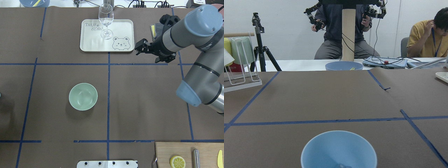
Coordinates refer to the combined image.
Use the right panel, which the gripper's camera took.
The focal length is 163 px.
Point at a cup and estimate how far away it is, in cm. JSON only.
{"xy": [339, 150], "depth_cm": 20.6}
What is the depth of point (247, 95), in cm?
49.9
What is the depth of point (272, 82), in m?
0.604
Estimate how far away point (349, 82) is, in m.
0.605
